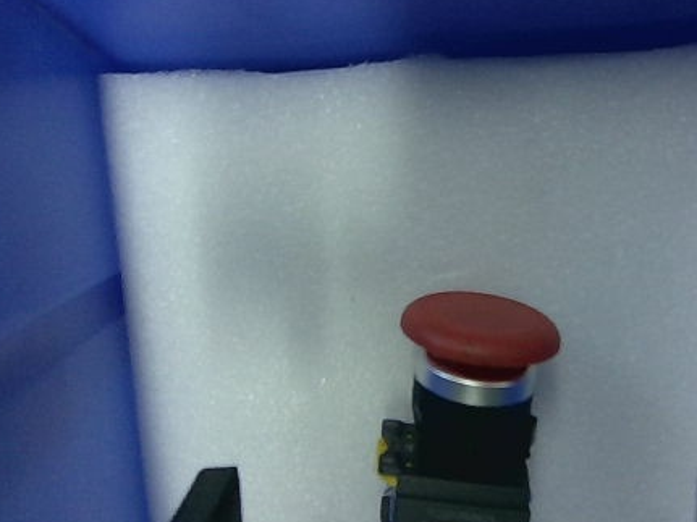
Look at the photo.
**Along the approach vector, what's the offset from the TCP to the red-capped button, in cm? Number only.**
0.6

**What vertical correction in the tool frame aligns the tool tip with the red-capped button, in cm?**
up by 3.0

